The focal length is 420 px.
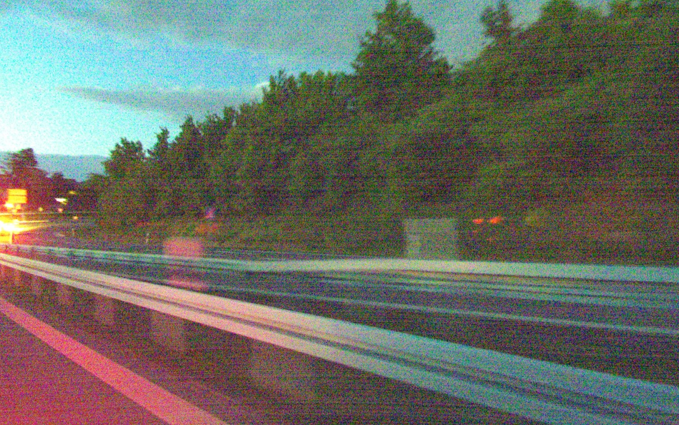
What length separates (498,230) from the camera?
67.0 ft

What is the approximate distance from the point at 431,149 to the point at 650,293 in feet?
67.4

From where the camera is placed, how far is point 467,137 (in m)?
26.0

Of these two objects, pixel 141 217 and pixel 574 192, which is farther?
pixel 141 217

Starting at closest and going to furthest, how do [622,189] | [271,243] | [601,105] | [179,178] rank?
[622,189], [601,105], [271,243], [179,178]

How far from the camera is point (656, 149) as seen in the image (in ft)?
58.5

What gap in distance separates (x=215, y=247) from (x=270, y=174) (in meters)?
11.3

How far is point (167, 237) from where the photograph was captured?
39.0 meters

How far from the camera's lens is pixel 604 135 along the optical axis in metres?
22.6

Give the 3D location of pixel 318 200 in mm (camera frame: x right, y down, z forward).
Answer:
(-1505, -788, 28757)

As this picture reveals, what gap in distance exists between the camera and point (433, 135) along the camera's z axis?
969 inches

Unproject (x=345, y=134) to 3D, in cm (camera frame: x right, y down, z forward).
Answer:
(47, -647, 3605)

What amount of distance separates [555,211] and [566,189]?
1.06 m

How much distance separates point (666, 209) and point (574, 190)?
342cm

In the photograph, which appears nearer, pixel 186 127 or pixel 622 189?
pixel 622 189

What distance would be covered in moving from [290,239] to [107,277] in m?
16.4

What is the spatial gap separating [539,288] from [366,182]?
23.6 metres

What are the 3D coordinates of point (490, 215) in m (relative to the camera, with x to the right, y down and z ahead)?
(7.43, 0.16, 21.50)

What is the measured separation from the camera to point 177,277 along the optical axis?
36.5ft

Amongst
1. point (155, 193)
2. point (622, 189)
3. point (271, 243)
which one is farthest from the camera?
point (155, 193)

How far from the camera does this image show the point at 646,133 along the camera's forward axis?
17.9 metres

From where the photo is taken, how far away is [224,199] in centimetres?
3754

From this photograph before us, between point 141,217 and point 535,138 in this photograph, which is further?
point 141,217
